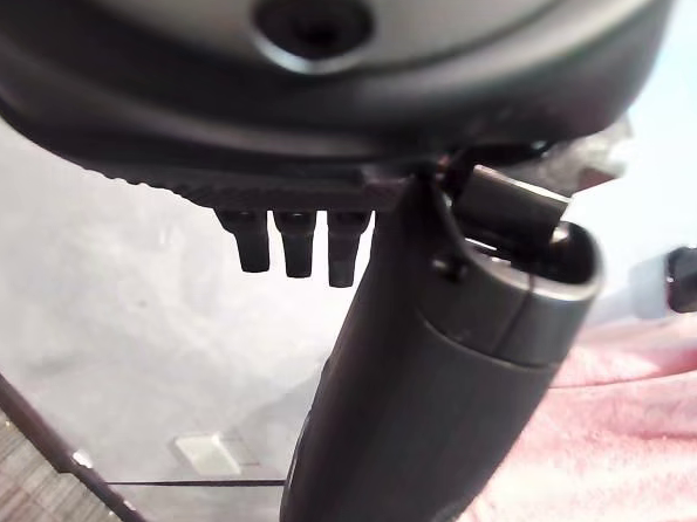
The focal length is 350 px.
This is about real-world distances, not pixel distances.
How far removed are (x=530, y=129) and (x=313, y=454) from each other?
0.07 m

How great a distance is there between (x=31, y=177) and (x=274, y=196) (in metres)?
0.51

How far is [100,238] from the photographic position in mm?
442

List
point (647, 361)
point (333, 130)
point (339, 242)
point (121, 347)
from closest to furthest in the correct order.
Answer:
point (333, 130) < point (339, 242) < point (647, 361) < point (121, 347)

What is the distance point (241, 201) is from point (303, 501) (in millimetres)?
69

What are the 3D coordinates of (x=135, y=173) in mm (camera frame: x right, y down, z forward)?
(-38, -15, 62)

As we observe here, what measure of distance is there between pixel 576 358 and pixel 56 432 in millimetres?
949

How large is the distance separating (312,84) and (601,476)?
402 millimetres

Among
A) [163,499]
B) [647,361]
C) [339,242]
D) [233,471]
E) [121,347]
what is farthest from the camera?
[163,499]

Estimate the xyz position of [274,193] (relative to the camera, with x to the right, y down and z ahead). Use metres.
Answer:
(-0.016, -0.015, 0.077)

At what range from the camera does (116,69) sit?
4.6cm

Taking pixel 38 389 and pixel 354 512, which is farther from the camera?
pixel 38 389

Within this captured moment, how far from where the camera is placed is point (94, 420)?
2.319 feet

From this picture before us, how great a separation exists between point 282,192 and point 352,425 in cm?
4.8

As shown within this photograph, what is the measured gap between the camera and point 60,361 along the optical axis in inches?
24.34

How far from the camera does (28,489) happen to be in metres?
0.65

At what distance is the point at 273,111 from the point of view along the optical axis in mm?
49

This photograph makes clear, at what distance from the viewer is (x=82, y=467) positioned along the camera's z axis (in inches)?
28.95

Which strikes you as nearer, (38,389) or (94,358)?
(94,358)

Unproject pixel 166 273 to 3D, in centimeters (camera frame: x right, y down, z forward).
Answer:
(-22.9, 1.6, 44.4)

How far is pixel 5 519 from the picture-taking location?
0.60 metres

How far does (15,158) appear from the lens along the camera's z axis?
415mm

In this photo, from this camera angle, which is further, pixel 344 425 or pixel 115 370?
pixel 115 370
